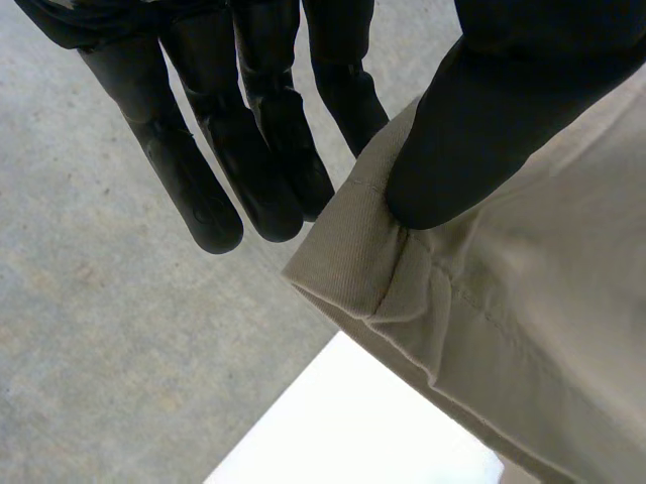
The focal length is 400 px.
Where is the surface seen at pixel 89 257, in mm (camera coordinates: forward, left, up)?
(659, 393, -20)

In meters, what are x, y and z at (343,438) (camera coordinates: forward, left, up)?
(0.534, -0.027, -0.261)

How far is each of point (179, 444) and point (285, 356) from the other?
24.0 centimetres

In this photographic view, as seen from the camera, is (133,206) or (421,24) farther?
(421,24)

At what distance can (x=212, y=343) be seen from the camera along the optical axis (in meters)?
0.728

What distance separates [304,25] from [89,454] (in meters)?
0.895

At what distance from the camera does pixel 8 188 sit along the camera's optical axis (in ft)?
2.035

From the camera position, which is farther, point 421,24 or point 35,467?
point 421,24

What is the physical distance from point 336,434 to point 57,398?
17.95 inches

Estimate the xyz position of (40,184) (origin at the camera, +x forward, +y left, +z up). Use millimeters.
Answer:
(637, 459, 100)

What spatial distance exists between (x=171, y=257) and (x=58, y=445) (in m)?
0.346

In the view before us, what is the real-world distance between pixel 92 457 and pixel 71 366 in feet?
0.510

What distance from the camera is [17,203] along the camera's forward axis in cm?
62.4

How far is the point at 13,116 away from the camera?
62.7cm

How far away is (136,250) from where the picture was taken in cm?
68.6

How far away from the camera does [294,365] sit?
784 millimetres

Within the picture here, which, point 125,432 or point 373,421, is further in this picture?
point 125,432

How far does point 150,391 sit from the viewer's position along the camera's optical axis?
0.685 metres

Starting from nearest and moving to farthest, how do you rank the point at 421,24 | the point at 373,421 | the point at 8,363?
the point at 373,421 < the point at 8,363 < the point at 421,24

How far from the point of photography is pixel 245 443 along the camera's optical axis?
2.350 ft

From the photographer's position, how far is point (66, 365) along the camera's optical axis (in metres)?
0.640

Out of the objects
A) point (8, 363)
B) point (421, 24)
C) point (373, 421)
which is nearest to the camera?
point (373, 421)

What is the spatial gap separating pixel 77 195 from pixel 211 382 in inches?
15.74
